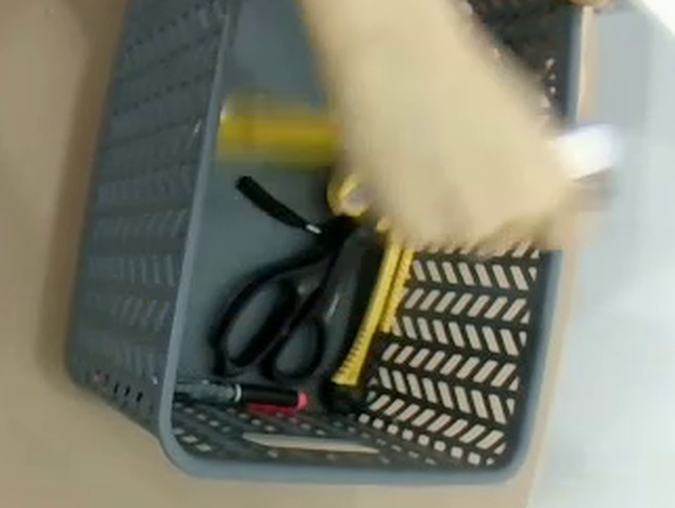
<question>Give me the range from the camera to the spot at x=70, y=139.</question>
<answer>0.354 meters.</answer>
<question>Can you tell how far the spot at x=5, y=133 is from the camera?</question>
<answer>0.347 meters.</answer>
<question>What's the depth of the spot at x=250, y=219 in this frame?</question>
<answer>0.390 meters.</answer>
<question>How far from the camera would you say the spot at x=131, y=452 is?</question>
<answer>0.356 meters.</answer>
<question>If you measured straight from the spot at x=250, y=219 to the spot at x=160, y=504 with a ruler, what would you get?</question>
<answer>0.153 meters.</answer>
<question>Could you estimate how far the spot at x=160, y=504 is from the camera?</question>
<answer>0.358 meters.</answer>
